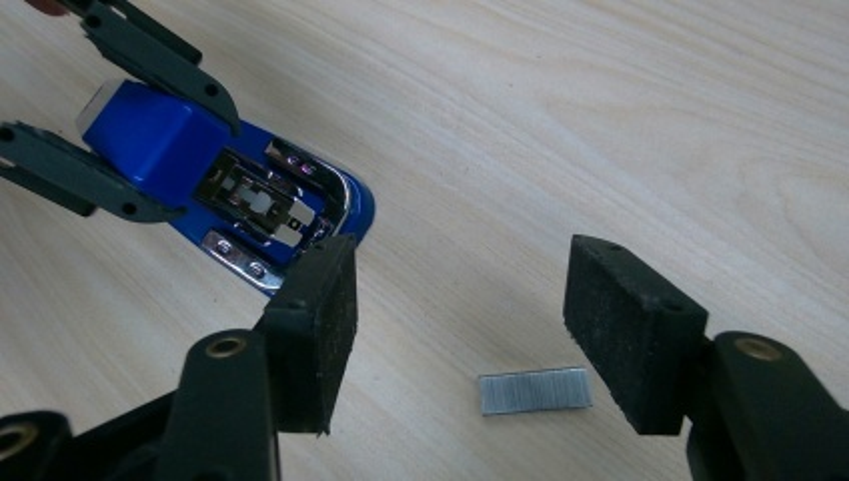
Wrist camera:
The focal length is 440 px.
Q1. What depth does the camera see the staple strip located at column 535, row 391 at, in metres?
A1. 0.143 metres

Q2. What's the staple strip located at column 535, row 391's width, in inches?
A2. 0.5 inches

